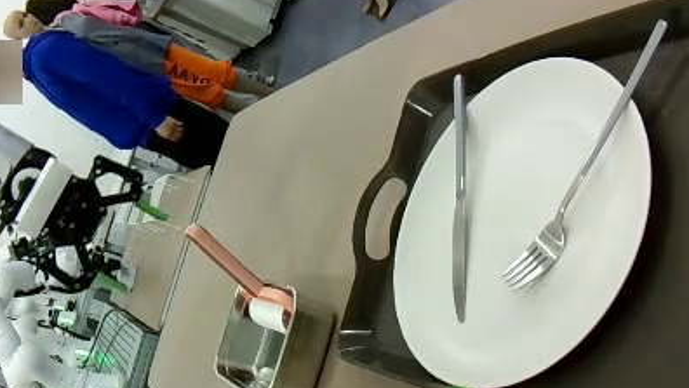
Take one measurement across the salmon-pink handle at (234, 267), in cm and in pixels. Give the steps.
True size ≈ 10.7 cm
Edge pixels: (190, 225), (259, 291)
Size in pixels = √((259 − 190)² + (291 − 225)²) = 95 px
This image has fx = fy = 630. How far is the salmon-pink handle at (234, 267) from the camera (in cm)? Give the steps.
Depth = focal length × true size / size in pixels = 630 × 10.7 / 95 = 71.0 cm
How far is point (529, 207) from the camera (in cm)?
44.1
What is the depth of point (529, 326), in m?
0.400
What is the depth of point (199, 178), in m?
2.259
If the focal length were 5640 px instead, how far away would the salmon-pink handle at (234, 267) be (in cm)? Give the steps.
Depth = focal length × true size / size in pixels = 5640 × 10.7 / 95 = 635.2 cm
